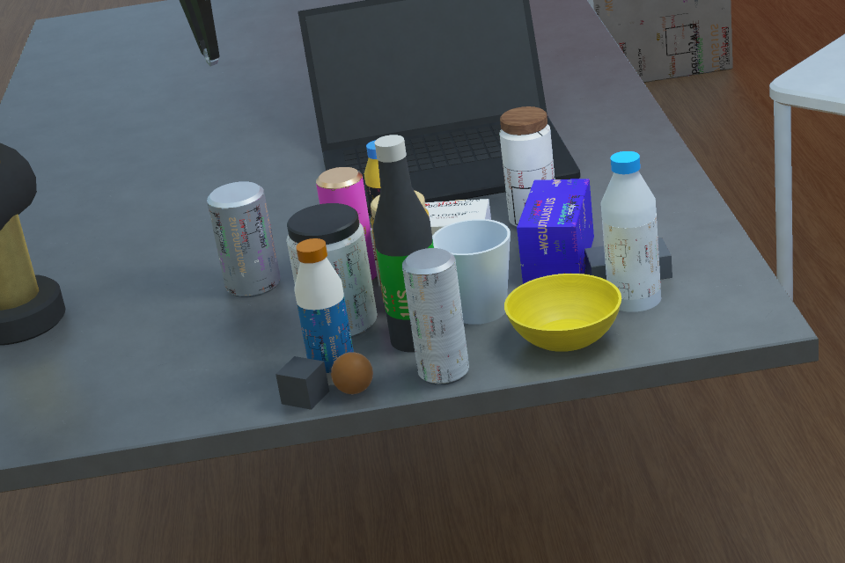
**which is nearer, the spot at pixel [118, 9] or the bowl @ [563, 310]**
The bowl @ [563, 310].

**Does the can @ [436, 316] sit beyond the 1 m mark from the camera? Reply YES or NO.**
YES.

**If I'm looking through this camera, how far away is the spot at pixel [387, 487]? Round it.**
2.5 m.

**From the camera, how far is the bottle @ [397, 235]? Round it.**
1.5 m.

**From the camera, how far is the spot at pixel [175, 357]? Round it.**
1.7 m.

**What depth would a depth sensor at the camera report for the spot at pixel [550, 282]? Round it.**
1.6 m.

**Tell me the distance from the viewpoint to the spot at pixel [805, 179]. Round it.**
3.3 m.

